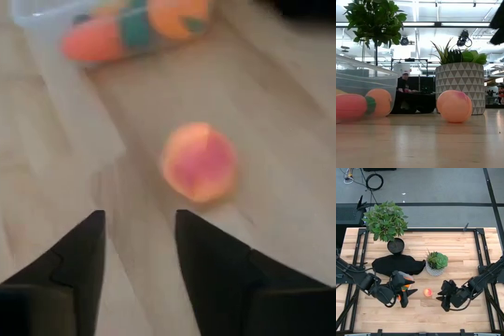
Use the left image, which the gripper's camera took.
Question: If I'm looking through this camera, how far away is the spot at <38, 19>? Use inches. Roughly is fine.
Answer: Roughly 9 in.

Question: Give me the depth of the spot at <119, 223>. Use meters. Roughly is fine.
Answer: It's 0.24 m away.

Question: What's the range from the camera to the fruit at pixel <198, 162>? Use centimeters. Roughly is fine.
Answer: Its depth is about 20 cm.

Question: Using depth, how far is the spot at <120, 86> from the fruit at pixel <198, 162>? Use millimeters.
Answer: They're about 136 mm apart.

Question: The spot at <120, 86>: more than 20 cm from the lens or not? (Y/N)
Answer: Y

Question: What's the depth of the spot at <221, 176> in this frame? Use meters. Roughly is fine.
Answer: I'd estimate 0.21 m.

